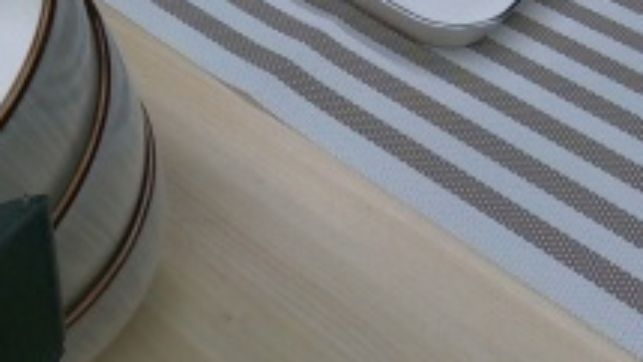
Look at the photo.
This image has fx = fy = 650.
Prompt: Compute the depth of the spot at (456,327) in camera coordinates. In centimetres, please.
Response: 21.7 centimetres

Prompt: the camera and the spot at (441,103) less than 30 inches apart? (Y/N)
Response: Y

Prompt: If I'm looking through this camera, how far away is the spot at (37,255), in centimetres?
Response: 7.8 centimetres

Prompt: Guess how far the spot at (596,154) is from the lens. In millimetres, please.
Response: 255 millimetres

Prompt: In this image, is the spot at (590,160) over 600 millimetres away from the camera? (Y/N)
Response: N

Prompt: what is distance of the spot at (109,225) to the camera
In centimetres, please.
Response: 15.3 centimetres

